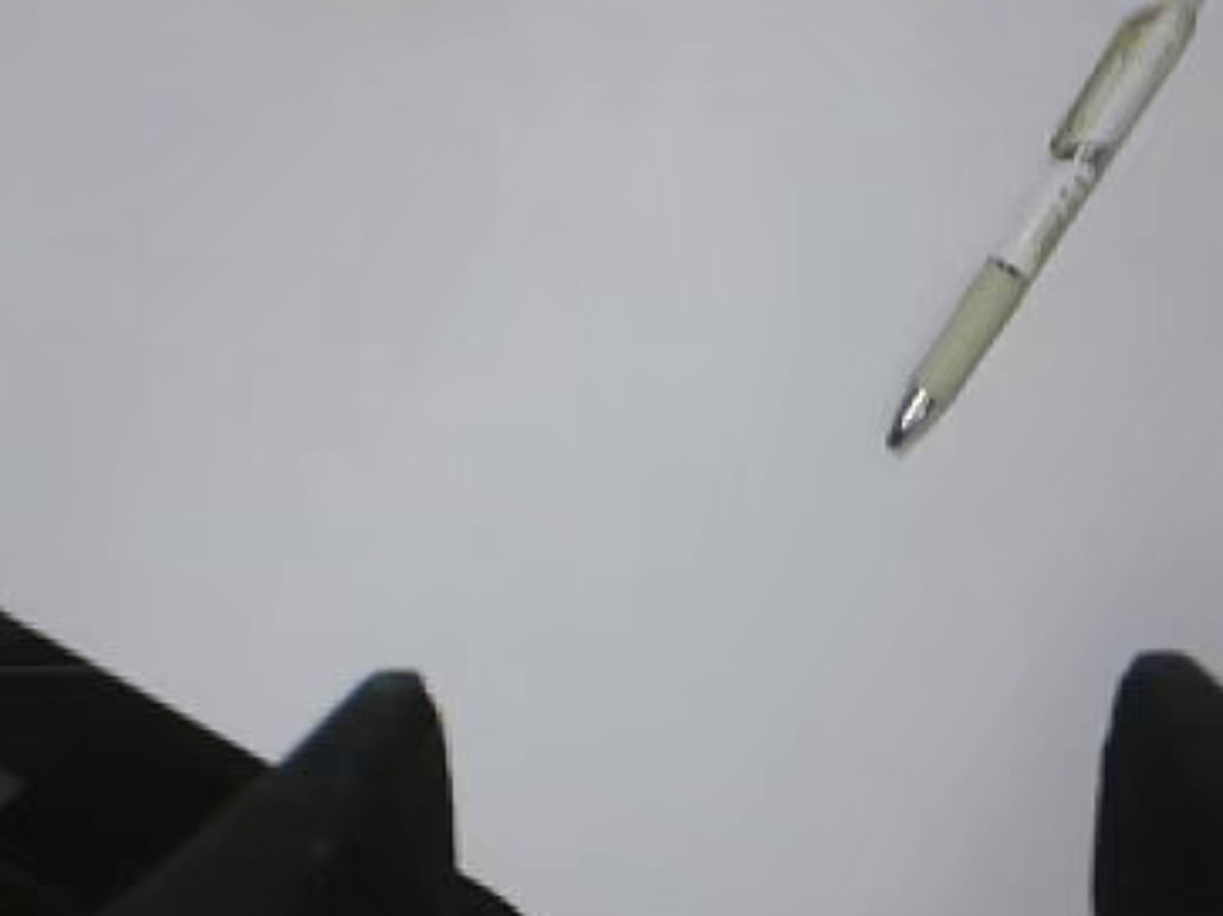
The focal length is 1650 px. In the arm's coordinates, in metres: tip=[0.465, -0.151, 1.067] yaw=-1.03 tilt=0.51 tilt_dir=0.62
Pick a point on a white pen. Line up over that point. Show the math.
White pen: pixel (1055, 201)
Spot straight below the gripper: (813, 644)
Offset right in the picture ≈ 0.060 m
Offset up in the picture ≈ 0.108 m
Picture right, in the arm's axes = (cos(yaw), sin(yaw)) = (cos(-1.03), sin(-1.03)) = (0.515, -0.857)
Picture up, in the arm's axes = (-sin(yaw), cos(yaw)) = (0.857, 0.515)
Move = offset right × picture right + offset up × picture up = 0.060 × (0.515, -0.857) + 0.108 × (0.857, 0.515) = (0.123, 0.004) m
New position = tip + move = (0.465, -0.151) + (0.123, 0.004) = (0.588, -0.147) m
Distance to move = √(0.123² + 0.004²) = 0.123 m
Lined up before moving (within 0.02 m)? 0.123 ≥ 0.02, so no
